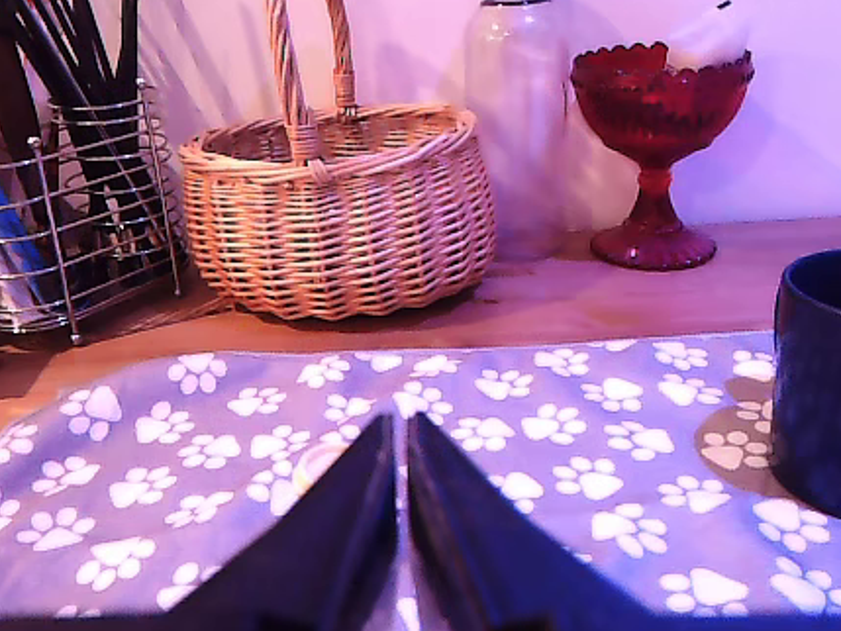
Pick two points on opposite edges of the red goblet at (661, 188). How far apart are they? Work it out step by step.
Actual span: about 16.3 cm
Endpoints: (661, 44), (661, 269)
Span in the image = 269 - 44 = 225 px
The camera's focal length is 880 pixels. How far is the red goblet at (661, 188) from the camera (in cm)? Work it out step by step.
Distance = focal length * actual span / span in the image = 880 * 16.3 / 225 = 63.8 cm
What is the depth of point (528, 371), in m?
0.511
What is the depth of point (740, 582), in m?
0.340
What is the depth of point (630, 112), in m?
0.603
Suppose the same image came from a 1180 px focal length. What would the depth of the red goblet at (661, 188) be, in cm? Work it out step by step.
Distance = focal length * actual span / span in the image = 1180 * 16.3 / 225 = 85.5 cm
